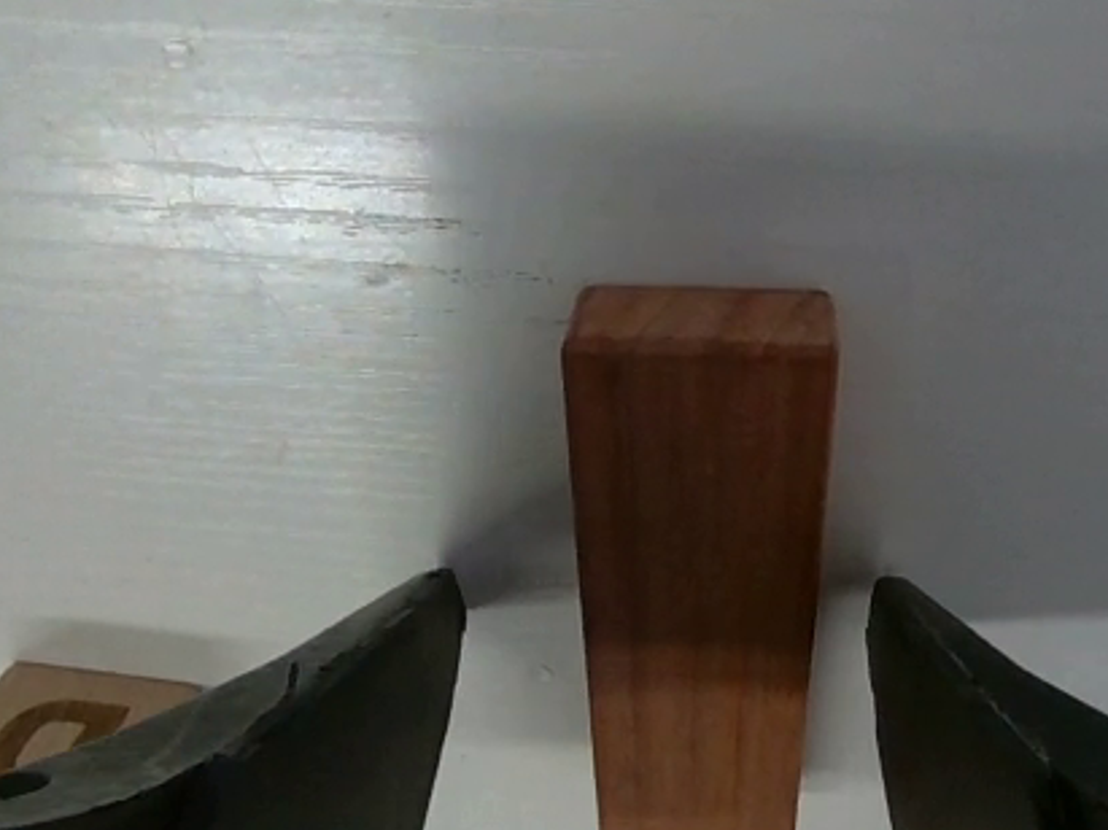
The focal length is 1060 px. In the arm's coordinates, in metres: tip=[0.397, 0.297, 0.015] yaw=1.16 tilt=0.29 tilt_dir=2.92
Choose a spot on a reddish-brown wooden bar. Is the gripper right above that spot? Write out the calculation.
Reddish-brown wooden bar: at (699, 572)
Going straight down, the gripper lands at: (660, 602)
Error right in the picture ≈ 0.006 m
Error up in the picture ≈ 0.016 m
Picture right, in the arm's axes = (cos(yaw), sin(yaw)) = (cos(1.16), sin(1.16)) = (0.399, 0.917)
Picture up, in the arm's axes = (-sin(yaw), cos(yaw)) = (-0.917, 0.399)
Move = error right × picture right + error up × picture up = 0.006 × (0.399, 0.917) + 0.016 × (-0.917, 0.399) = (-0.012, 0.012) m
Target = tip + move = (0.397, 0.297) + (-0.012, 0.012) = (0.385, 0.309) m
Length of the move = √((-0.012)² + 0.012²) = 0.017 m
Lined up (within 0.02 m)? 0.017 < 0.02, so yes
